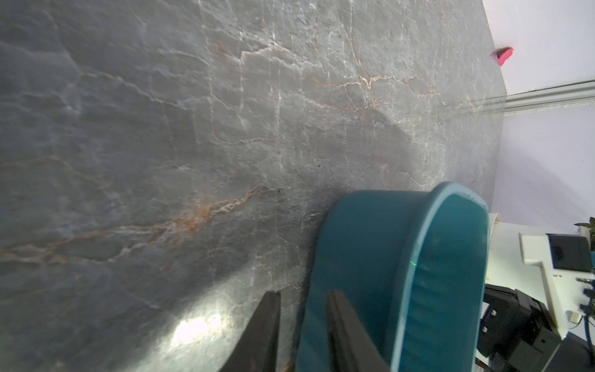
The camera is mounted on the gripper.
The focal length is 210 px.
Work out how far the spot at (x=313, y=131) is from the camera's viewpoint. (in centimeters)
Approx. 12.9 cm.
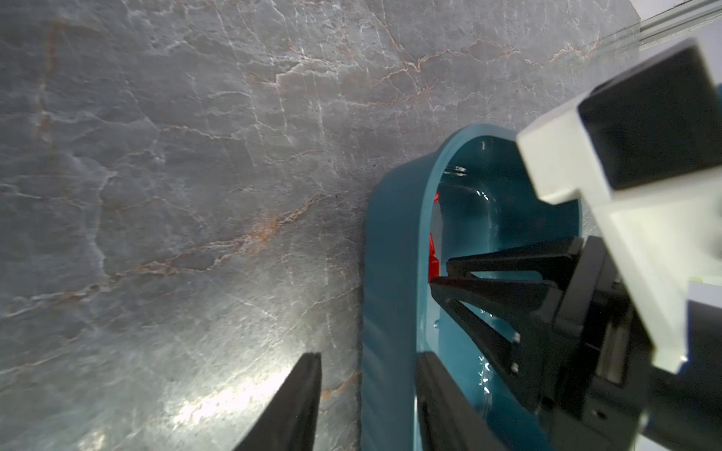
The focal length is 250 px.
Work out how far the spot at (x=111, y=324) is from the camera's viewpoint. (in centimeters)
Approx. 10.1 cm.
